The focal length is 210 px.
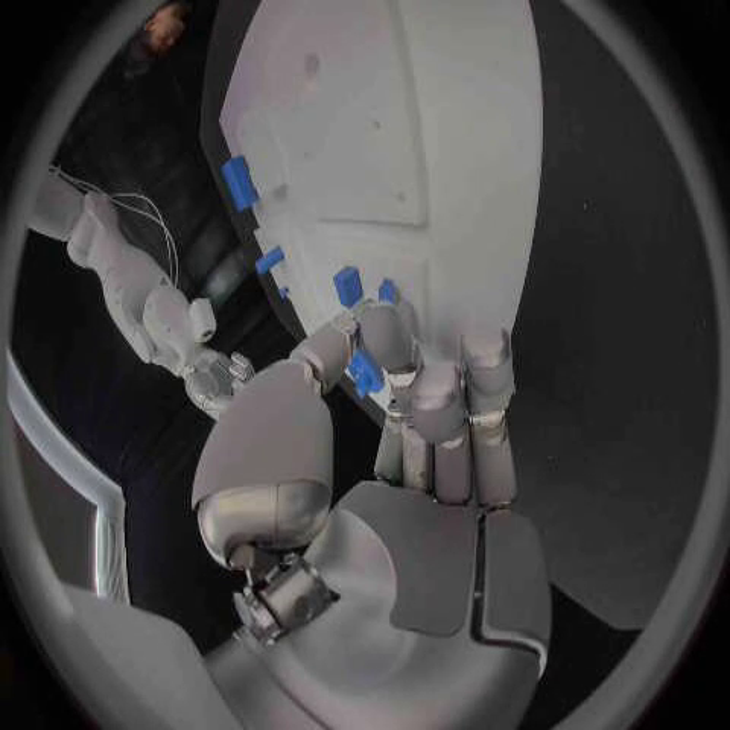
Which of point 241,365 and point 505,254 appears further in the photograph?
point 241,365

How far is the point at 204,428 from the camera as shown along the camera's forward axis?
101.5 centimetres

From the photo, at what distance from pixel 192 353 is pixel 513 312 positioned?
1.266 ft

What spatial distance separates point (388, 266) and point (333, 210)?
0.055 meters

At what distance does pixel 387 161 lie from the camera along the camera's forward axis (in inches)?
3.24

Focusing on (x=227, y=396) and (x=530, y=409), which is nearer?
(x=530, y=409)

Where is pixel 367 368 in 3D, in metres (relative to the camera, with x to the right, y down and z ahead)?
(-0.001, 0.002, 0.238)

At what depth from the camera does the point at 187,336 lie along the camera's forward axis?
0.243 metres

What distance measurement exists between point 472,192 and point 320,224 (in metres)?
0.132

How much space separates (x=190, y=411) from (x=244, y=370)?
1362 millimetres

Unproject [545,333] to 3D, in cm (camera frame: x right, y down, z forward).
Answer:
(8.6, -1.3, 7.8)

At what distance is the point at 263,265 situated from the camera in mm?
225

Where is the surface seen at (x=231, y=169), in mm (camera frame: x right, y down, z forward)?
(-175, -202, 182)

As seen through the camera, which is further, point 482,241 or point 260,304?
point 260,304

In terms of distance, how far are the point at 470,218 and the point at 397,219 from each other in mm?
39

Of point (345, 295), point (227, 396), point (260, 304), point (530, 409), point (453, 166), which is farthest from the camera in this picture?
point (260, 304)

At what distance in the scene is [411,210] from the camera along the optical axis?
0.090 metres

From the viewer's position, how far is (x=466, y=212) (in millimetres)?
77

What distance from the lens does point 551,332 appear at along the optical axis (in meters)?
0.075

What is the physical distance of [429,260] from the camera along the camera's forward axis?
0.353 ft

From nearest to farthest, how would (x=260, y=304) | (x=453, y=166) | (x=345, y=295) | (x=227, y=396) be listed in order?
(x=453, y=166), (x=345, y=295), (x=227, y=396), (x=260, y=304)

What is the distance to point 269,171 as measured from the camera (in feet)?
0.535

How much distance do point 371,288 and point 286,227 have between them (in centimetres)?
14.6
